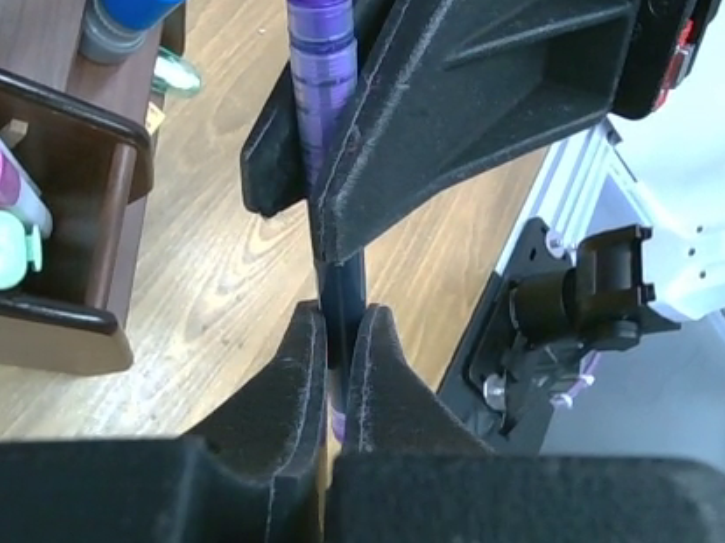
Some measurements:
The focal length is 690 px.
Can you tell me which is farther away, the spot at pixel [265, 423] or the spot at pixel [475, 63]? spot at pixel [475, 63]
Can you tell me which is farther away, the spot at pixel [526, 91] or the spot at pixel [382, 179]? spot at pixel [526, 91]
Can you tell me which is farther away, the spot at pixel [147, 324] or the spot at pixel [496, 158]? spot at pixel [147, 324]
Length of the straight line joining the spot at pixel [147, 324] and the spot at pixel [382, 179] in centimeters? Leave out the unit. 31.7
i need the depth for the spot at pixel [372, 377]
(Unit: centimeters) Leave out the unit. 10.2
